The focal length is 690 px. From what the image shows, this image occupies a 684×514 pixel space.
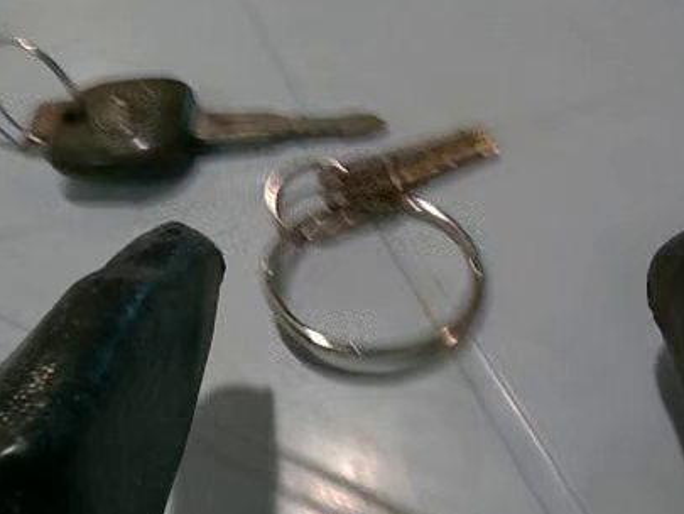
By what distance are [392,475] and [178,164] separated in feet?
0.306

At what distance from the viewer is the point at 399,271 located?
0.468 feet

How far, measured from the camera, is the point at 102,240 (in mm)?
161

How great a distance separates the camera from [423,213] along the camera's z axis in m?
0.153

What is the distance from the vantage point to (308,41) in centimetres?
20.6

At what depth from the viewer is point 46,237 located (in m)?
0.164

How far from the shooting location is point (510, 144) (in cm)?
16.4

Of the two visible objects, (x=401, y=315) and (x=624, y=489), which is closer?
(x=624, y=489)

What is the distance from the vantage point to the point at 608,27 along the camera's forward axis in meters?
0.194

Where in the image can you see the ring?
[372,276]

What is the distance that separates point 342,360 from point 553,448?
0.133 feet

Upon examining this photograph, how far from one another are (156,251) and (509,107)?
0.114 metres

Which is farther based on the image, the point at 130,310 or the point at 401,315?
the point at 401,315

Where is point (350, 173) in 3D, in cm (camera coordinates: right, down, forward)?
(0.2, -2.0, 16.4)

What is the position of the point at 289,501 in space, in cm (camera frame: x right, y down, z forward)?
(-0.8, 4.0, 11.5)

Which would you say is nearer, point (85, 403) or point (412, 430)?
point (85, 403)

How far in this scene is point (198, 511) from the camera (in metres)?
0.116

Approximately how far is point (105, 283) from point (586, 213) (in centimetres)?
10.6
